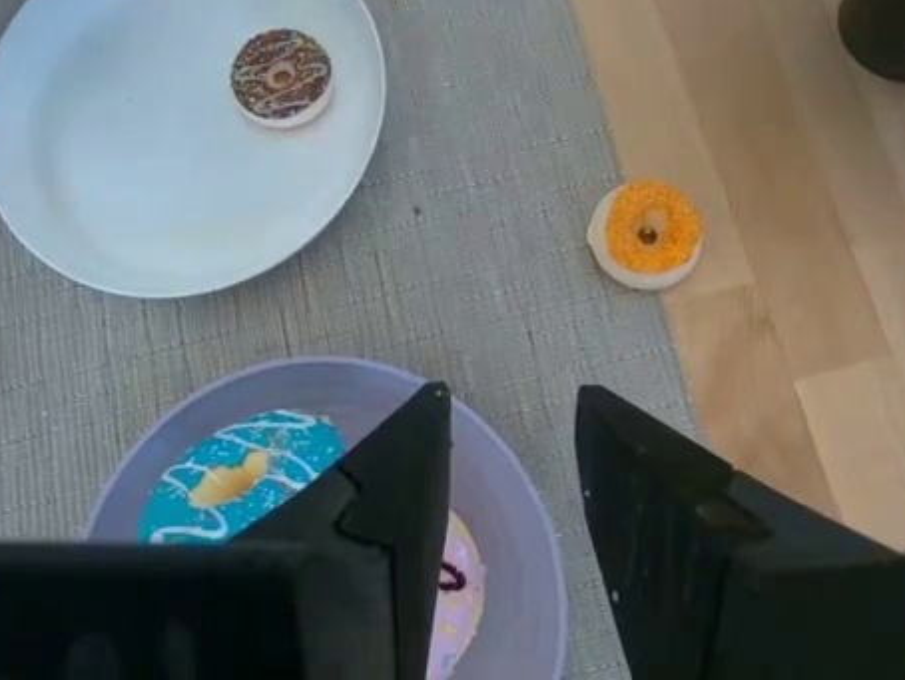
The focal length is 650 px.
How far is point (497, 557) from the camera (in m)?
0.269
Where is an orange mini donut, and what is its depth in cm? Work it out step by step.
Position in the image: (644, 234)
Edges: (607, 195), (686, 274)
Size in the image = √((686 − 607)² + (274 − 195)²) = 112 px
Physical size ≈ 5.1 cm
Distance = focal length × physical size ÷ size in the image = 650 × 5.1 ÷ 112 = 29.6 cm
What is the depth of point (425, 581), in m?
0.081
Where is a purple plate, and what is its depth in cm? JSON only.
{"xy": [347, 389], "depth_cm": 28.5}
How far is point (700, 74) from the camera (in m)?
0.329
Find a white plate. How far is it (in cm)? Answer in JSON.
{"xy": [162, 198], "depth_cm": 32.1}
